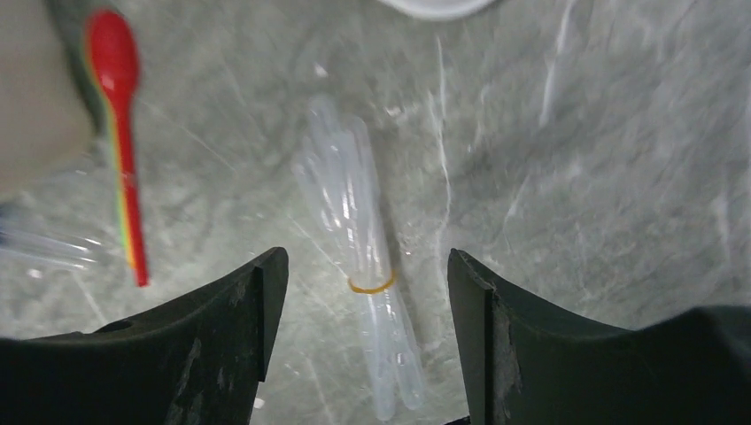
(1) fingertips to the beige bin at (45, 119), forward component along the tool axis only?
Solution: 0.050 metres.
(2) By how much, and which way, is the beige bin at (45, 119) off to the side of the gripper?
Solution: 0.136 metres to the left.
